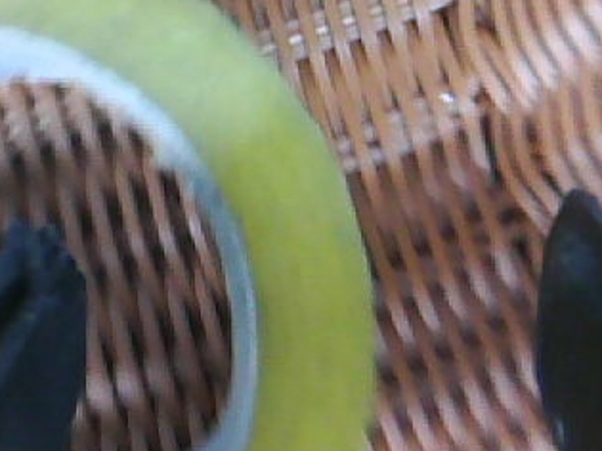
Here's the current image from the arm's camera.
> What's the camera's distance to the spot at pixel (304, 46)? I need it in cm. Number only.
17.0
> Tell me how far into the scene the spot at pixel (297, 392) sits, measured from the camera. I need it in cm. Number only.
12.4
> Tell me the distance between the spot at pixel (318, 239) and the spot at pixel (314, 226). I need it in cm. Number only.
0.2
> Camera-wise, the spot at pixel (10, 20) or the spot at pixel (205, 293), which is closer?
spot at pixel (10, 20)
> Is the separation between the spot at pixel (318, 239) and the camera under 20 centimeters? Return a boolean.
True
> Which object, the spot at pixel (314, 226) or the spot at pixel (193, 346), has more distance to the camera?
spot at pixel (193, 346)
